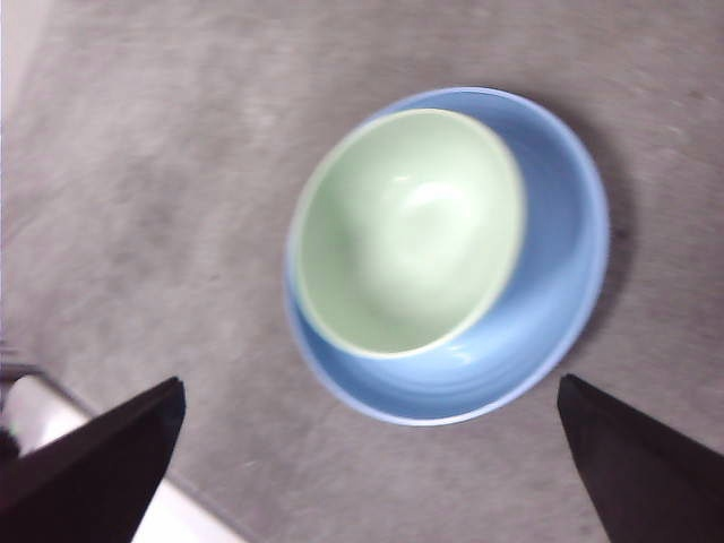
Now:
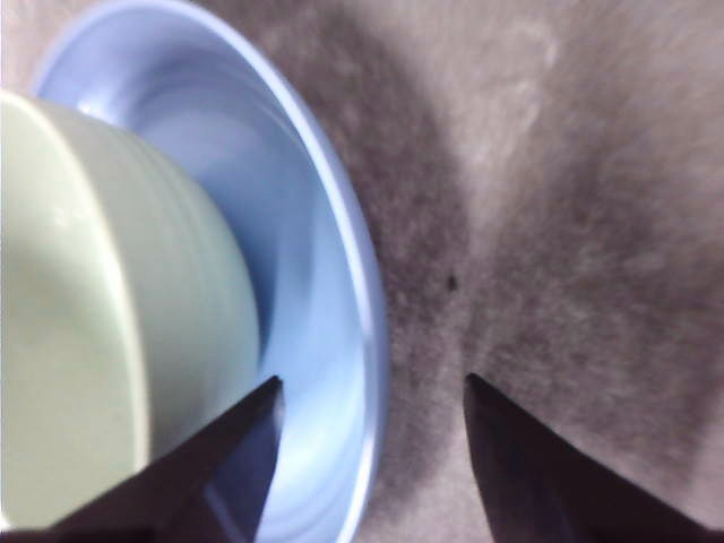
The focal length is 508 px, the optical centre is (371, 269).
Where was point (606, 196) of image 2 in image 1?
[694, 199]
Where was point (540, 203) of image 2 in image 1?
[663, 202]
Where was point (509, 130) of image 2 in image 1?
[648, 172]
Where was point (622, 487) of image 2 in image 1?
on the gripper
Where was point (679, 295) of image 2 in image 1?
out of view
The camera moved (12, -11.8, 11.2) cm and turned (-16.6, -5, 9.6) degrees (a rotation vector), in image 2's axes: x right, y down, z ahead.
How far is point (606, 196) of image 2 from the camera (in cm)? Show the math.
In image 1: (694, 199)
Lens distortion: small
Corrected for the turn = (694, 199) rotated by (16.6, 5, -9.6) degrees = (768, -42)
Shift in y = -42 - 196 = -238 px
Pixels from centre = -42 - 269 = -311 px
Depth = (focal length * move down - pixels from centre * move ahead) / shift = (508 * (-11.8) - (-311) * 11.2) / (-238) = (-5994.4 - (-3483.2)) / (-238) = -2511.2 / (-238) = 10.6 cm
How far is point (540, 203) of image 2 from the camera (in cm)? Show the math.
In image 1: (663, 202)
Lens distortion: small
Corrected for the turn = (663, 202) rotated by (16.6, 5, -9.6) degrees = (729, -30)
Shift in y = -30 - 203 = -233 px
Pixels from centre = -30 - 269 = -299 px
Depth = (focal length * move down - pixels from centre * move ahead) / shift = (508 * (-11.8) - (-299) * 11.2) / (-233) = (-5994.4 - (-3348.8)) / (-233) = -2645.6 / (-233) = 11.4 cm
